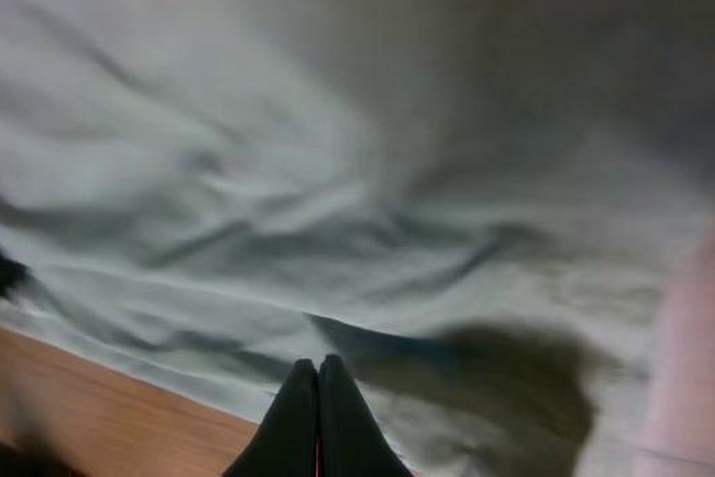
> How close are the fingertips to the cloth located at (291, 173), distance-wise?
67 millimetres
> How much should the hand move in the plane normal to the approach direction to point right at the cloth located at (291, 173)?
left 9 millimetres; up 29 millimetres
